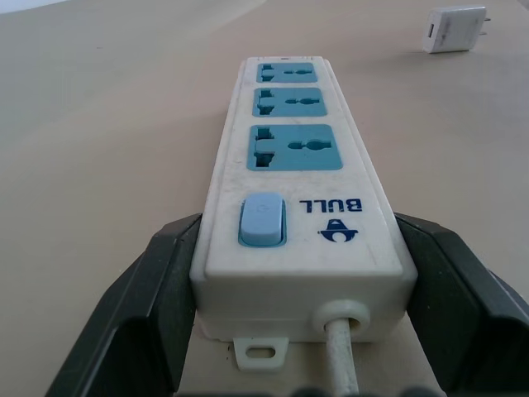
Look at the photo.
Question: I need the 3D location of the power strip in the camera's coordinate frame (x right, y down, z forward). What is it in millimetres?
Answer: (10, 13, 83)

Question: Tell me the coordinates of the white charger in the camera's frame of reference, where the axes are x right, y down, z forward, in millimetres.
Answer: (173, -158, 296)

